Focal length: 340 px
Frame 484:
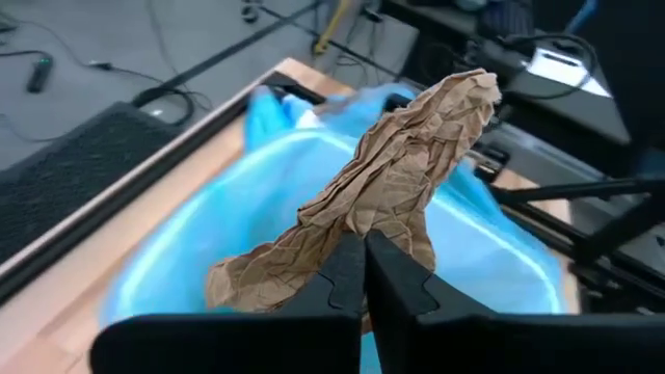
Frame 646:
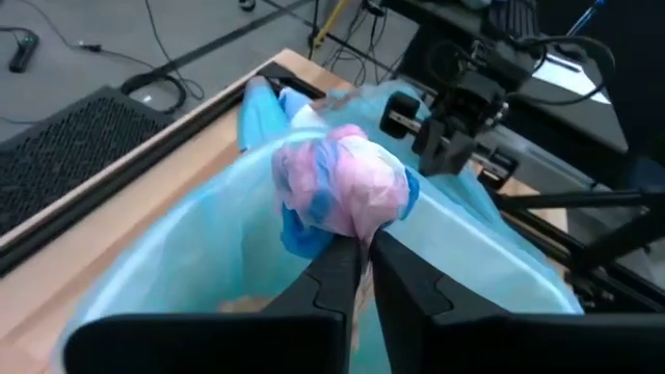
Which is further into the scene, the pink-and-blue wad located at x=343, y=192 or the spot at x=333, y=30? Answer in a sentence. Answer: I'd go with the spot at x=333, y=30.
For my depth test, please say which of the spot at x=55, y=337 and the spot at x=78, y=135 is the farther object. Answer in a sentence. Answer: The farther one is the spot at x=78, y=135.
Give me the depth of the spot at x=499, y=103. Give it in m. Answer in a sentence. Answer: The spot at x=499, y=103 sits about 0.40 m away.
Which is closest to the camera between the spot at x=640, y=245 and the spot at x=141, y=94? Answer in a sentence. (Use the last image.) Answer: The spot at x=640, y=245 is the nearer one.
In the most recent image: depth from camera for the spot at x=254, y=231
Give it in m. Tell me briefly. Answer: Close to 0.21 m.
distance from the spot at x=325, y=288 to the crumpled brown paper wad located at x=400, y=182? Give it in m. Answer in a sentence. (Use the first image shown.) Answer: They're about 0.06 m apart.
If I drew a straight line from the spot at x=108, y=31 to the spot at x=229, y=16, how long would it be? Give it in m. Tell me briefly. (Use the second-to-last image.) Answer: ~0.84 m
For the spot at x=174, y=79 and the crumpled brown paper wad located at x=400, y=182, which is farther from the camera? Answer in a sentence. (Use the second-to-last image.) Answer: The spot at x=174, y=79 is farther.
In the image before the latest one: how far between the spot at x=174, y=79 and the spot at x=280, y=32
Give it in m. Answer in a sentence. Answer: That's roughly 1.01 m.
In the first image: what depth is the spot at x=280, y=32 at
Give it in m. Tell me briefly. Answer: 2.60 m, roughly.
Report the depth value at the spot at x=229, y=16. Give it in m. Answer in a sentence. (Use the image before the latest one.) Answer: That's 2.54 m.
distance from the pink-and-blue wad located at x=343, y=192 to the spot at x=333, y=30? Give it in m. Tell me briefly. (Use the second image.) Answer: Looks like 2.58 m.
